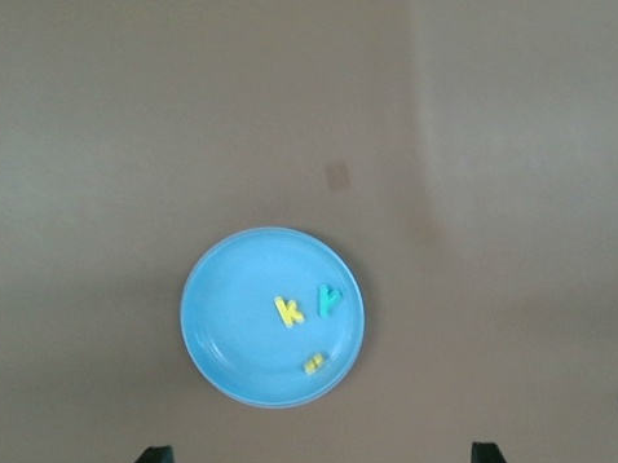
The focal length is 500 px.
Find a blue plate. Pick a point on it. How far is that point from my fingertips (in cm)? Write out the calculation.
Where the fingertips would meet: pixel (325, 453), depth ≈ 16.4 cm
Blue plate: pixel (242, 345), depth ≈ 56.4 cm
Forward = object depth − fingertip depth = 56.4 − 16.4 = 40.0 cm
Right of the fingertips ≈ -11.9 cm
Down from the fingertips ≈ 3.0 cm
Straight-line distance = √(forward² + right² + down²) = √(40.0² + (-11.9)² + 3.0²) = 41.8 cm
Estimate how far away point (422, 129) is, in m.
0.546
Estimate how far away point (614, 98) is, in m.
0.547
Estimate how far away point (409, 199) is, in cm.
55.5
